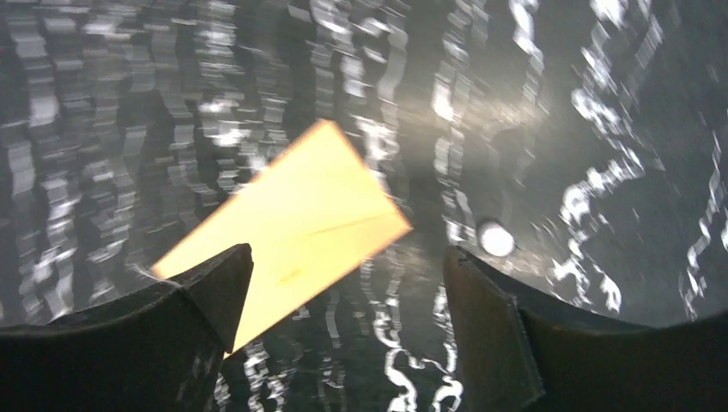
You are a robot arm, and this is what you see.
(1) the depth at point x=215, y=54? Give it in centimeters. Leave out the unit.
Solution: 31
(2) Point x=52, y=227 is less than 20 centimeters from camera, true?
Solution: No.
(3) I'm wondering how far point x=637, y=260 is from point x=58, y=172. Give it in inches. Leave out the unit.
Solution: 20
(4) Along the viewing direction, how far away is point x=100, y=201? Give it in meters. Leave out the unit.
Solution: 0.36
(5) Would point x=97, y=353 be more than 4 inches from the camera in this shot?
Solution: No.
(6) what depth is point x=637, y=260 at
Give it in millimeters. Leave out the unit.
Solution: 277
